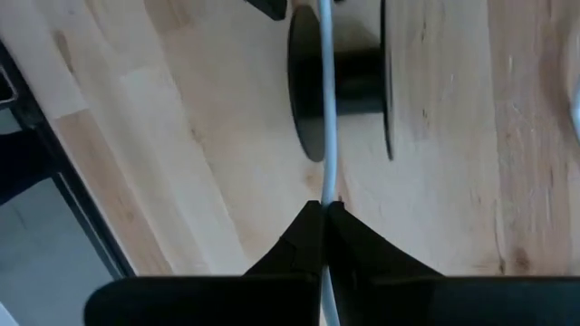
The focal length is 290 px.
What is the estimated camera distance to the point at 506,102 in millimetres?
141

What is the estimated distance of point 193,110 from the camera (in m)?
0.196

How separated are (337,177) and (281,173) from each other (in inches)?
1.47

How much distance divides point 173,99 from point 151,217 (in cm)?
11.2

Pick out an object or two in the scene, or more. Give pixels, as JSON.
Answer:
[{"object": "thin white cable", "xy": [325, 108]}]

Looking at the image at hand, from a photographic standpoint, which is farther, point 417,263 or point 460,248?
point 460,248

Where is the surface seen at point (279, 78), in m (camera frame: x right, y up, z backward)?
(-0.009, 0.050, -0.170)

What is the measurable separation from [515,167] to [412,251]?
7.6 cm

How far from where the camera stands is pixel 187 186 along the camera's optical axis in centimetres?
22.4

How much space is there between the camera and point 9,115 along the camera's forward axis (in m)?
0.232

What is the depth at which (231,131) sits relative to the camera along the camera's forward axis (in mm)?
193

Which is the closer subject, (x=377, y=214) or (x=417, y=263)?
(x=417, y=263)

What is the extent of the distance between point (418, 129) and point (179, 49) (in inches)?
5.90

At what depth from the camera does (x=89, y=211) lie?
0.275 meters

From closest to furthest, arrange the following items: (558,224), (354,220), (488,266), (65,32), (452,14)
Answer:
(354,220)
(452,14)
(558,224)
(488,266)
(65,32)

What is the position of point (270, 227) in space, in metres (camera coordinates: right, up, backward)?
(-0.018, -0.047, -0.216)

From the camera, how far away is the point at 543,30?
127 mm

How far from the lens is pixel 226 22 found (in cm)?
16.6
